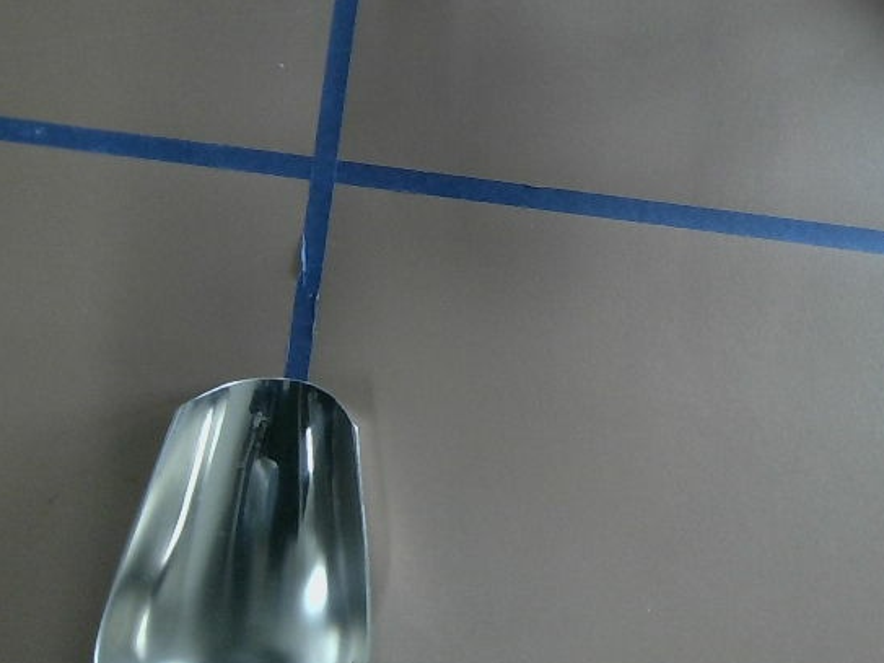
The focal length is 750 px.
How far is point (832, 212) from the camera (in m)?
0.331
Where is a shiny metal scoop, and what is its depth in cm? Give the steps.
Position in the image: (241, 593)
Opposite edges: (131, 539), (365, 539)
Apparent size = 365 - 131 = 234 px
Real size ≈ 8.8 cm
Distance = focal length · real size / apparent size = 750 · 8.8 / 234 = 28.2 cm
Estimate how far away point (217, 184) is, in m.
0.316
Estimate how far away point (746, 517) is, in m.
0.325
